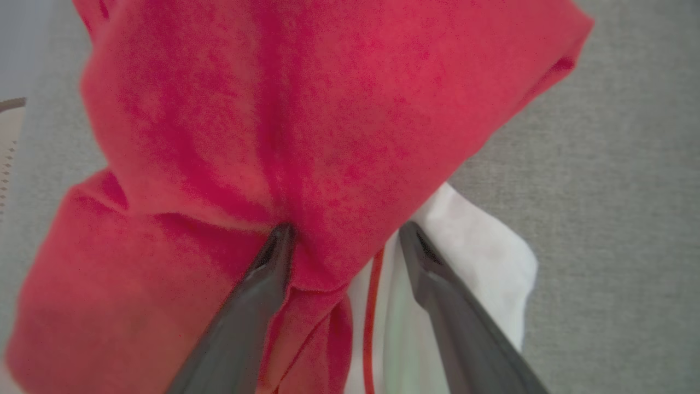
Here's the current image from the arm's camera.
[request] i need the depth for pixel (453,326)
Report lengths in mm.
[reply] Depth: 65 millimetres.
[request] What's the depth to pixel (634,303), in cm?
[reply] Close to 11.5 centimetres.
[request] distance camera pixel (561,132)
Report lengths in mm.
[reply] About 131 millimetres.
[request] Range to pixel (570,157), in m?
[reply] That's 0.128 metres.
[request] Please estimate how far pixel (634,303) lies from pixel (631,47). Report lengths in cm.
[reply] I get 13.8 centimetres.
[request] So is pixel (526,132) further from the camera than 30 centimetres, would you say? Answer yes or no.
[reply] No.
